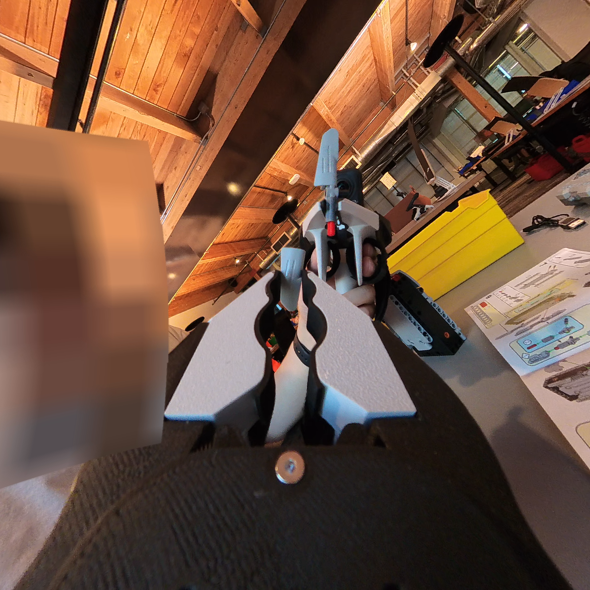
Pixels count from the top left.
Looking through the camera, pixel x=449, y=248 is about 42.8 cm away.
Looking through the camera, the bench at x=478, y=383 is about 22.0 cm away.
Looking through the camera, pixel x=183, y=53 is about 242.0 cm away.
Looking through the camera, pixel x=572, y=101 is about 216.2 cm away.
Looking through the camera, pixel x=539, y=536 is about 11.5 cm away.
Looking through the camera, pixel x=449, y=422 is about 6.2 cm away.
